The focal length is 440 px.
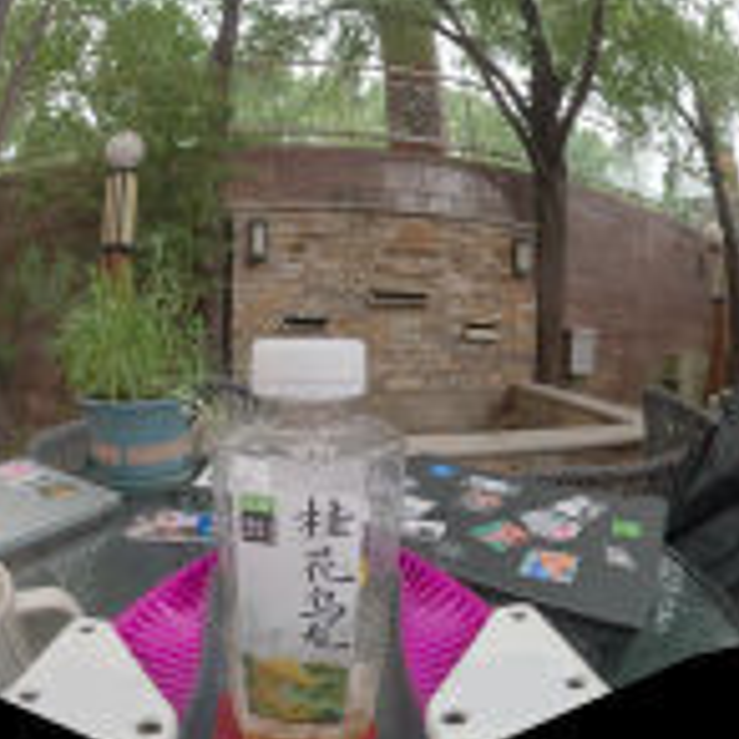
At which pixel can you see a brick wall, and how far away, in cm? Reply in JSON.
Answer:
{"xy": [392, 265], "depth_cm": 317.6}

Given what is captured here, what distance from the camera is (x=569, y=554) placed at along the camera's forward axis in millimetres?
297

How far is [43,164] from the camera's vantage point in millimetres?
2262

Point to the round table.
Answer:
(701, 620)

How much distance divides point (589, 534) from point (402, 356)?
2.948 m

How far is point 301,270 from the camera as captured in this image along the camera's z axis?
121.25 inches

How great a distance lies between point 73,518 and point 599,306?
399.7 centimetres

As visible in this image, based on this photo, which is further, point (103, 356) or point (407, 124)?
point (407, 124)

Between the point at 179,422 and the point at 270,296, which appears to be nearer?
the point at 179,422

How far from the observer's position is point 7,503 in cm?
31.7

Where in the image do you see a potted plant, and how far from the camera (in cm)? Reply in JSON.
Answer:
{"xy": [129, 351], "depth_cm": 43.8}

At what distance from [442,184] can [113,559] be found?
341.7 centimetres

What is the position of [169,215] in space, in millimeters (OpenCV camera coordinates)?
(-1237, -1001, 2487)

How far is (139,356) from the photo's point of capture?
44.2 centimetres

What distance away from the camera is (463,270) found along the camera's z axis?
3.263m

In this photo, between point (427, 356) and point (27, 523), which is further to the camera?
point (427, 356)

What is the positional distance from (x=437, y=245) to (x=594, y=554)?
312.7cm

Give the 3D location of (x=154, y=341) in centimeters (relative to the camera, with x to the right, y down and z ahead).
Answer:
(-23.8, -3.3, 45.2)

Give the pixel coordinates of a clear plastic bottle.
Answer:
[316, 528]

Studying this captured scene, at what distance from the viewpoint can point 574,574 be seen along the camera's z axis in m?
0.266

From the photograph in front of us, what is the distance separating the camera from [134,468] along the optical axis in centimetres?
44.1
